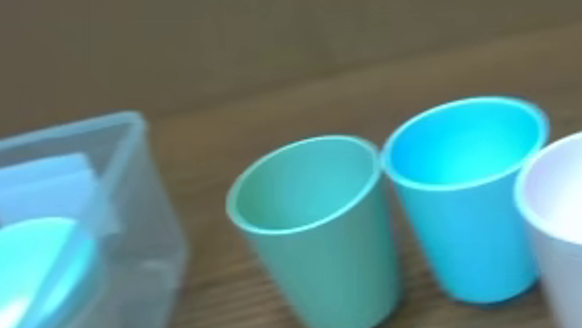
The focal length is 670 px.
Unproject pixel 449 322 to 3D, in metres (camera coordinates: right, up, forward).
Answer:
(0.080, -0.080, 0.324)

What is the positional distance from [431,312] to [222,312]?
0.413 ft

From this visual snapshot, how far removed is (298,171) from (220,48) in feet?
1.021

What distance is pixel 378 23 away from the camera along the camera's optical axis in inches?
23.64

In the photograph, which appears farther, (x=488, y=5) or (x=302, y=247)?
(x=488, y=5)

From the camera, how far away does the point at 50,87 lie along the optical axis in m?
0.684

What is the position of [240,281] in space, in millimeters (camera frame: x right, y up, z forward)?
(-29, -72, 410)

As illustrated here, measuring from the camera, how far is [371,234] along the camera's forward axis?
306 millimetres

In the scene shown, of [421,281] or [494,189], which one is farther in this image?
[421,281]

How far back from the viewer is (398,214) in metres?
0.414

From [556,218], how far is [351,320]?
113 millimetres

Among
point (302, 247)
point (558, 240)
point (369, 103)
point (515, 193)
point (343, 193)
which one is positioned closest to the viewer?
point (558, 240)

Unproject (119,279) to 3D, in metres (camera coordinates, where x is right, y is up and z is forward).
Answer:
(-0.086, -0.060, 0.353)

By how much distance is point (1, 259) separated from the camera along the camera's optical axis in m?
0.418

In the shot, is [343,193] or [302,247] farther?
[343,193]

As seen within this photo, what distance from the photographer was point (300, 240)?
293mm

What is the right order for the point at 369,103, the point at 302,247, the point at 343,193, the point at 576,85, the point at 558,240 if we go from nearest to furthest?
the point at 558,240
the point at 302,247
the point at 343,193
the point at 576,85
the point at 369,103

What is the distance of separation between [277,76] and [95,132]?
0.830 feet

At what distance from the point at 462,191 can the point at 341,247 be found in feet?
0.197

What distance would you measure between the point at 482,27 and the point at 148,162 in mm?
334

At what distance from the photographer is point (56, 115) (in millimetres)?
700

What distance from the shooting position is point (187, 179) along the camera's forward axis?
54.9 cm

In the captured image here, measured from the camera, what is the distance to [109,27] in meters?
0.642
